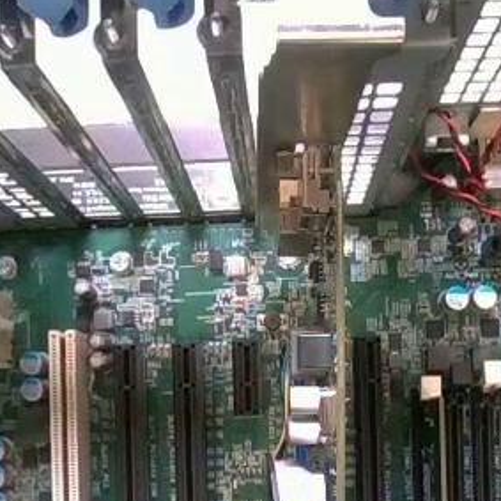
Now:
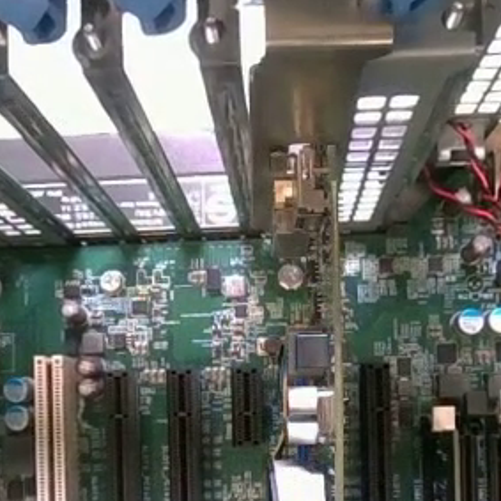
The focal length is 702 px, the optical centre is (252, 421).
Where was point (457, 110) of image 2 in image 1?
[442, 100]
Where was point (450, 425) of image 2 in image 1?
[436, 393]
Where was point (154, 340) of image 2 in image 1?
[160, 317]
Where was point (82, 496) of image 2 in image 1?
[92, 464]
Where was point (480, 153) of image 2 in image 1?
[465, 140]
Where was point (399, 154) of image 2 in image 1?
[386, 139]
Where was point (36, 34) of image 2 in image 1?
[62, 27]
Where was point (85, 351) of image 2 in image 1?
[96, 327]
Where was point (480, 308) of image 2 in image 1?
[466, 286]
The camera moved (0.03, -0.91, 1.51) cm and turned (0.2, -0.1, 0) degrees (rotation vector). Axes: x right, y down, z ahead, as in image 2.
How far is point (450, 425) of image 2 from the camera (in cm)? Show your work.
In image 1: (436, 393)
Lens distortion: small
With the camera's turn undone = (436, 393) rotated by (-0.2, 0.1, 0) degrees = (437, 395)
Parallax in y = 395 − 425 = -30 px
Pixels from centre = 395 − 421 = -26 px
Depth = (focal length × move down − pixels from centre × move ahead) ÷ parallax = (702 × (-0.91) − (-26) × 1.51) ÷ (-30) = (-638.82 − (-39.26)) ÷ (-30) = -599.56 ÷ (-30) = 20.0 cm
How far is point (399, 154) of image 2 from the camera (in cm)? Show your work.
In image 1: (386, 139)
Lens distortion: small
With the camera's turn undone = (386, 139) rotated by (-0.2, 0.1, 0) degrees = (387, 142)
Parallax in x = 387 − 399 = -12 px
Pixels from centre = 387 − 252 = 135 px
Depth = (focal length × move right − pixels from centre × move ahead) ÷ parallax = (702 × 0.03 − 135 × 1.51) ÷ (-12) = (21.06 − 203.85) ÷ (-12) = -182.79 ÷ (-12) = 15.2 cm
